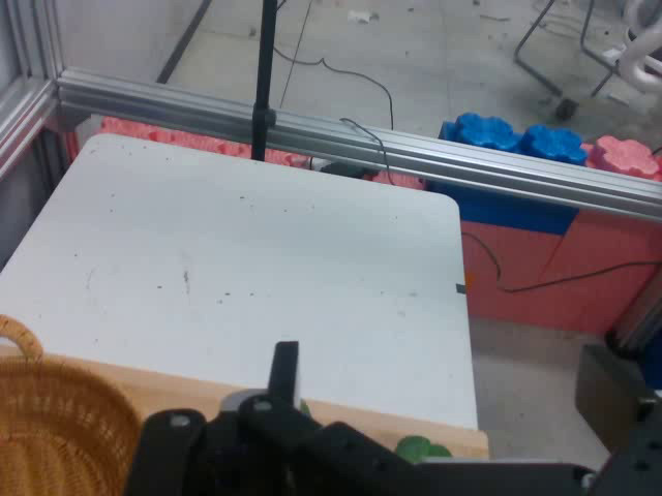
proximity winner the spot at pixel x=143, y=215 vs the spot at pixel x=392, y=60:
spot at pixel x=143, y=215
farther from lens, the spot at pixel x=361, y=425 or the spot at pixel x=620, y=87:
spot at pixel x=620, y=87
lens-to-spot at pixel x=144, y=159 distance (metres):
0.93
depth of the spot at pixel x=197, y=196 (metres):
0.89
